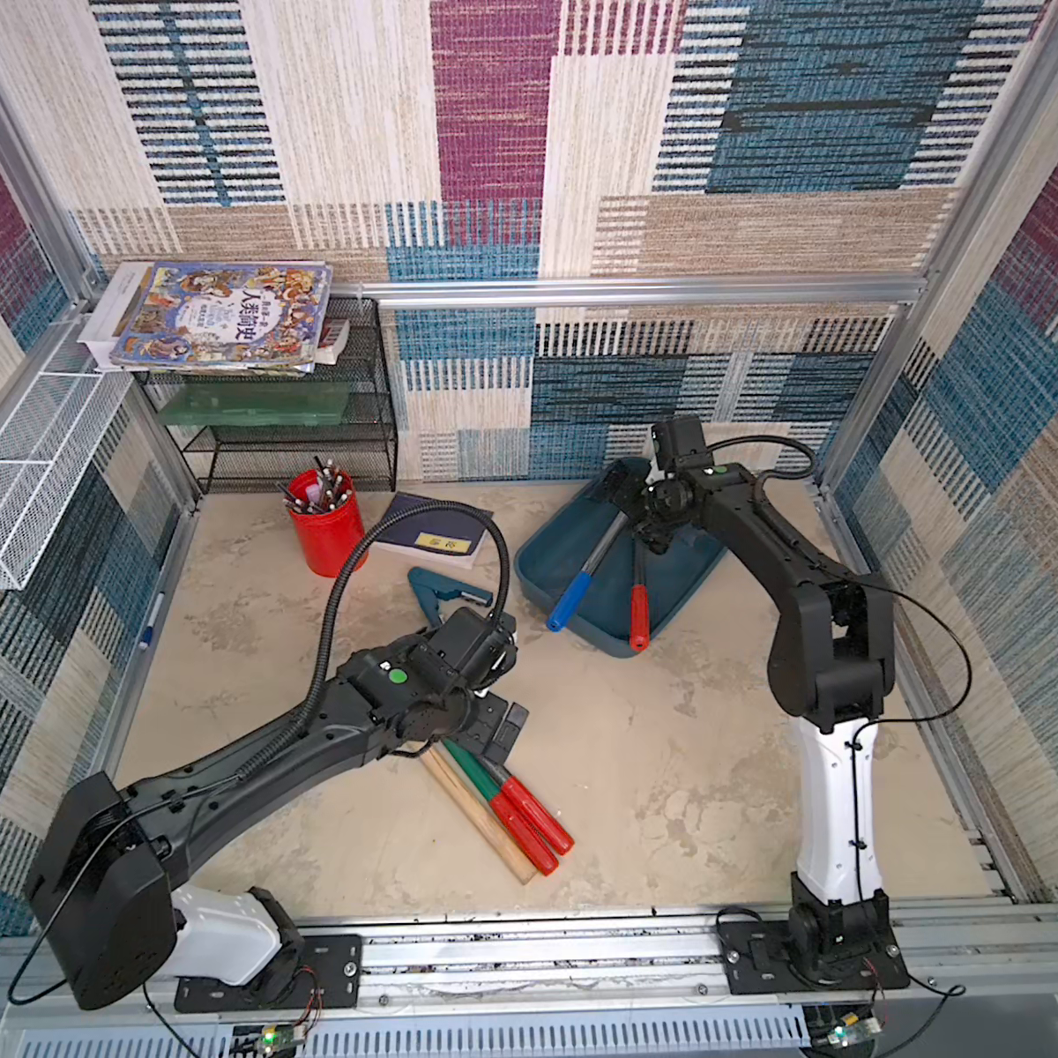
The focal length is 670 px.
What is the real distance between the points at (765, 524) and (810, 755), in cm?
22.7
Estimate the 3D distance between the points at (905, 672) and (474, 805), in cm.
70.2
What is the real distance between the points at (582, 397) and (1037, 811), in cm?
83.8
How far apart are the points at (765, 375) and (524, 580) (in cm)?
53.8
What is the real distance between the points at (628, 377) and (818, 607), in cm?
62.7
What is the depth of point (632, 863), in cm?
82.9
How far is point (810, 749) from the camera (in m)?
0.627
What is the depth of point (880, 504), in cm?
113.0
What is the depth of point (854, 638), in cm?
63.3
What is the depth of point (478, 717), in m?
0.714
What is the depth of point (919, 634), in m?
1.038
